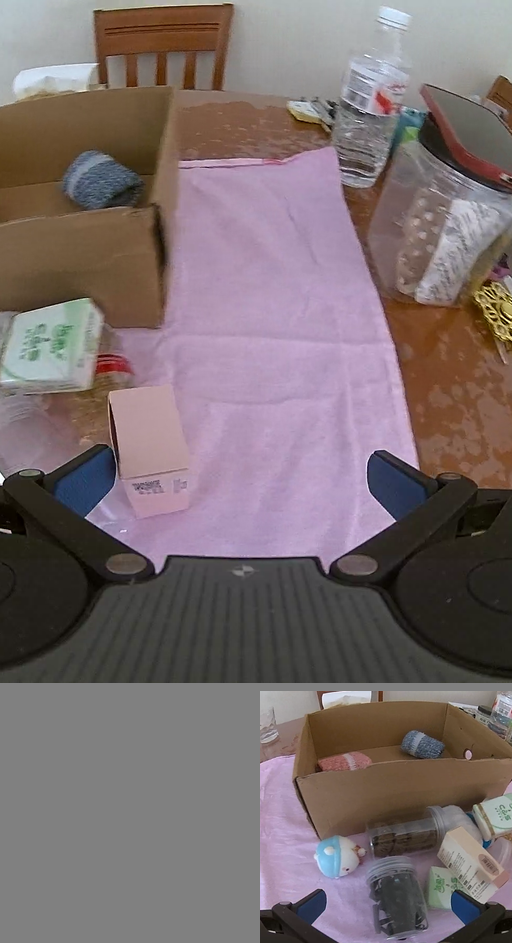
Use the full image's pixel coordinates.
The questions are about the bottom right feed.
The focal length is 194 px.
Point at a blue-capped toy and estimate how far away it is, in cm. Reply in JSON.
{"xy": [336, 856], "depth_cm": 18.7}
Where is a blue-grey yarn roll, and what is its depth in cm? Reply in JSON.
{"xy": [422, 744], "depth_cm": 31.9}
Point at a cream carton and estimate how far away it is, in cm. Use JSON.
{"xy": [471, 863], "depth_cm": 16.9}
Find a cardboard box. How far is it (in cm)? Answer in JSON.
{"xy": [406, 785], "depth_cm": 19.2}
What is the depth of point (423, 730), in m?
0.35
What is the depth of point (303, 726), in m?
0.22
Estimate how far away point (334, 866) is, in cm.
18.9
